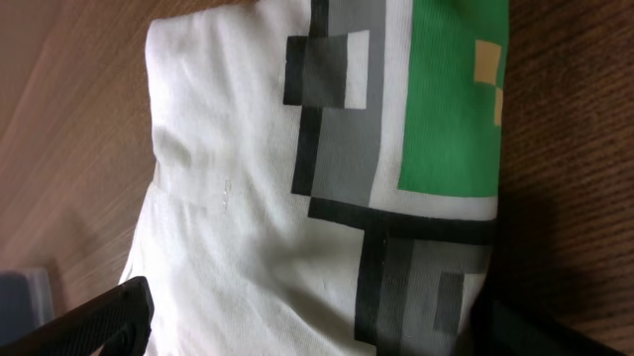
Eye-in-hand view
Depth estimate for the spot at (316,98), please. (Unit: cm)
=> 11.0cm
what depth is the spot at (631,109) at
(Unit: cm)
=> 7.8cm
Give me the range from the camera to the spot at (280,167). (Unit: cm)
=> 11.9cm
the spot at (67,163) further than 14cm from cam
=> Yes
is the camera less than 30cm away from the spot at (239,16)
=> Yes
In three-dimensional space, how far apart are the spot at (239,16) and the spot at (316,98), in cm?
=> 5.8cm
